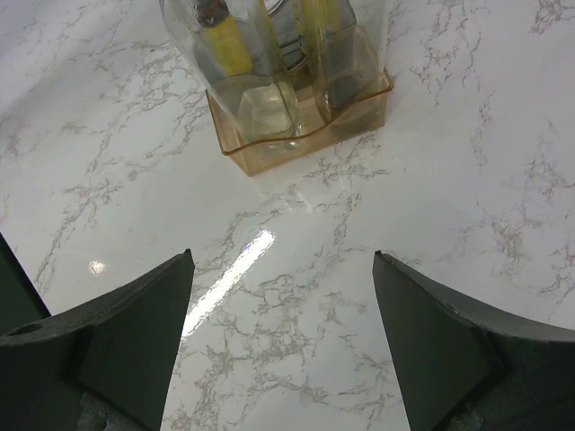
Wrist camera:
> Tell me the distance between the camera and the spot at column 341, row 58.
27.3 cm
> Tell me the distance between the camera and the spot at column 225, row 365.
32.7 cm
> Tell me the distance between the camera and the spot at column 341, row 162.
35.9 cm
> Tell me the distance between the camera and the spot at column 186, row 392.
32.8 cm
